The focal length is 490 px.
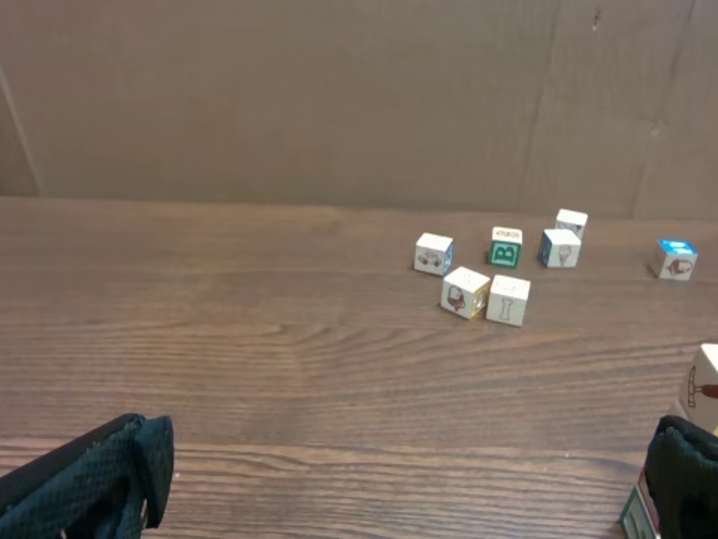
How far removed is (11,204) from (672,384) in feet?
2.400

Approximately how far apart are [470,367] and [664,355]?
161 mm

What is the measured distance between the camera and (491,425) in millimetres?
311

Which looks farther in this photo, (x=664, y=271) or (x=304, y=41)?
(x=304, y=41)

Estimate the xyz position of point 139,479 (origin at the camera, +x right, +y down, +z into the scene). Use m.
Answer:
(-0.041, 0.039, 0.092)

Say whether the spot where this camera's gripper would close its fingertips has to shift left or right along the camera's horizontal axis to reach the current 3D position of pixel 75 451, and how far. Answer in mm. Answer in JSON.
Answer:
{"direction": "left", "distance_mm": 49}

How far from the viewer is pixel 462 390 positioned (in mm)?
339

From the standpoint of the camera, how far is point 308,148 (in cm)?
59.3

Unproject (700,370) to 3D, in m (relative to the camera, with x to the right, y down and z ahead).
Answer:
(0.141, 0.042, 0.191)

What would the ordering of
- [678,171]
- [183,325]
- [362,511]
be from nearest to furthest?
[362,511], [183,325], [678,171]

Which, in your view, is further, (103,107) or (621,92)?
(103,107)

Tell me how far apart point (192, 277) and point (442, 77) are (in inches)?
13.36

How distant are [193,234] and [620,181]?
0.511 m

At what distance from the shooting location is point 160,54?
55.1cm

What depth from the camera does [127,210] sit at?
0.610m

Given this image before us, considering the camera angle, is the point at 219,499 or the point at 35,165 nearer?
the point at 219,499

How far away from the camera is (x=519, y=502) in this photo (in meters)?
0.264

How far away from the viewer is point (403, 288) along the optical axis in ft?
1.497

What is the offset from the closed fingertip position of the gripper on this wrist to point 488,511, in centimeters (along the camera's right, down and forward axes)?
(6.5, 9.7, 16.4)

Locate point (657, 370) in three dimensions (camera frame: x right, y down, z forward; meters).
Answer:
(0.229, 0.077, 0.356)

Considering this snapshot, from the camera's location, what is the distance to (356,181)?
61.0cm

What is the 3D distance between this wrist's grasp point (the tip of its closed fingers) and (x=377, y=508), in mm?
192

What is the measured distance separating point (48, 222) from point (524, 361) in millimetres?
542

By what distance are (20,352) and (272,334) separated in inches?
7.30

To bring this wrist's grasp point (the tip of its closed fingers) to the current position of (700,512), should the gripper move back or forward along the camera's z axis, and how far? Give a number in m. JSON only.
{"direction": "back", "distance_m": 0.019}

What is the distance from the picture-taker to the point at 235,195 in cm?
63.4

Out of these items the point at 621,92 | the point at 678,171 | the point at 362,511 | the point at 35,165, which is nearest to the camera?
the point at 362,511
